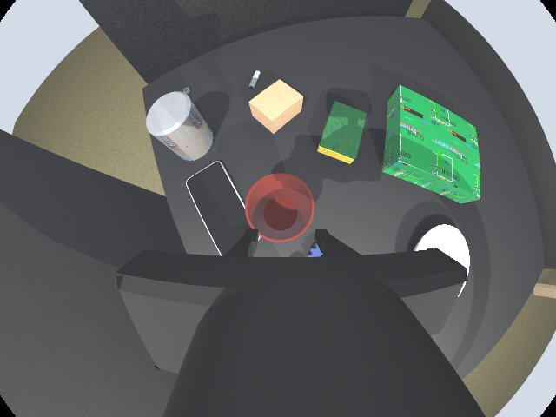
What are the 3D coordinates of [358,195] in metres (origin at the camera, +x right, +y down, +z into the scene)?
(0.132, -0.021, 0.325)

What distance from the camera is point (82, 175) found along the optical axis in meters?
0.446

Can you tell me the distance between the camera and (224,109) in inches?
13.86

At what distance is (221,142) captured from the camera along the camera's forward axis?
0.343m

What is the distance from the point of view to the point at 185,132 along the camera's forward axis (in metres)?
0.254

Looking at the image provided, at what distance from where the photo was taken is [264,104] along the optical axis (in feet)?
0.988

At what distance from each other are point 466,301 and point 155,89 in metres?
0.848

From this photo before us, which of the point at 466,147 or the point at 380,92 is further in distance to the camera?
the point at 380,92

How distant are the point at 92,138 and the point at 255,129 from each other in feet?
6.408

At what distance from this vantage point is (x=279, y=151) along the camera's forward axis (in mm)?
337

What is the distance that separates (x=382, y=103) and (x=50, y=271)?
79.6 centimetres

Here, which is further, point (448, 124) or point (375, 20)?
point (375, 20)

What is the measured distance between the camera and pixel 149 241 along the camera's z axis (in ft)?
2.378

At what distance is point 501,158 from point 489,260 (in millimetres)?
294

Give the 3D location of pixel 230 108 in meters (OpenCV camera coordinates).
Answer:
(-0.088, -0.187, 0.352)

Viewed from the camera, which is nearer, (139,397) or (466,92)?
(139,397)

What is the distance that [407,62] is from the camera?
0.365 meters
